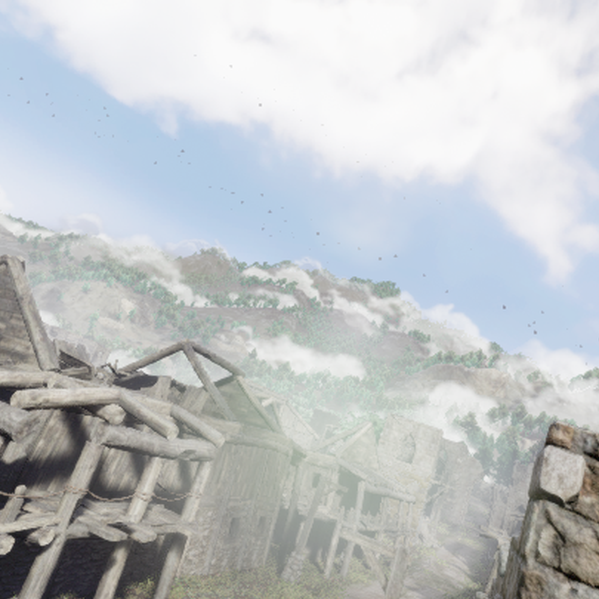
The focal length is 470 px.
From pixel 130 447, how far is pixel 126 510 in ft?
8.68

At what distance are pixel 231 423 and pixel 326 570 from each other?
37.8ft

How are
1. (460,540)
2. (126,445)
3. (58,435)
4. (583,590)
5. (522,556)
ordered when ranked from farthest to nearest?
(460,540)
(58,435)
(126,445)
(522,556)
(583,590)

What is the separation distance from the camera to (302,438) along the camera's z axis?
57.5 metres

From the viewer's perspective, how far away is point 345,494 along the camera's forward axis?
106 ft

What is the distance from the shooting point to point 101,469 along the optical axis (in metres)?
15.3

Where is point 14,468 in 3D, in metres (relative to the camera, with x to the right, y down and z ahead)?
(-6.93, 4.18, 12.97)

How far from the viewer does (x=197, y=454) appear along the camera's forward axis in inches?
609

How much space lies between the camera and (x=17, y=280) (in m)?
16.4

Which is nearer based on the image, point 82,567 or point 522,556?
point 522,556

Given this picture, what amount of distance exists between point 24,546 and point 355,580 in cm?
1938

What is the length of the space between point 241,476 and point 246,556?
4010 mm

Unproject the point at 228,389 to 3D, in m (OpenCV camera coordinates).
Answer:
(-3.81, 5.20, 28.23)

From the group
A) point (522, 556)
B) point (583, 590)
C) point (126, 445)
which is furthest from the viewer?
point (126, 445)

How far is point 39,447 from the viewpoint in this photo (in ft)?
44.7

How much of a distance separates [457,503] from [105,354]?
59.9 m

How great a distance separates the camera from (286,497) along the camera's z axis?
29241 millimetres

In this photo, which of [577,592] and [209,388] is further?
[209,388]

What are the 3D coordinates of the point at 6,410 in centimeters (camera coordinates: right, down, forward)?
(-596, 230, 1084)

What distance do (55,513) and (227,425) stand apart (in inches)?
354

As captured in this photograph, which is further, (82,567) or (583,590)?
(82,567)

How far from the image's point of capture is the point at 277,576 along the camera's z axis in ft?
76.2

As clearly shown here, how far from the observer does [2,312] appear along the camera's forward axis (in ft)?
52.8
